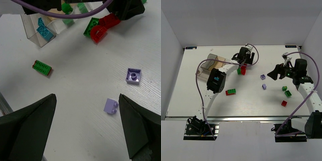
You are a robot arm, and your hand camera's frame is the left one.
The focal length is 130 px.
What's the grasp width for the green-on-red stacked brick at x=41, y=68?
A: 80 millimeters B: 129 millimeters C: 50 millimeters D: 31 millimeters
Answer:
D
Estimate the distance from the camera to the green-on-red stacked brick at x=41, y=68.
A: 227 millimeters B: 420 millimeters C: 1442 millimeters D: 778 millimeters
Answer:
B
depth of the green brick at x=91, y=26
A: 415 millimeters B: 276 millimeters
Answer:
A
Next, the distance between the green-on-red stacked brick at x=41, y=68 and the green brick at x=91, y=26.
A: 388 millimeters B: 207 millimeters
Answer:
B
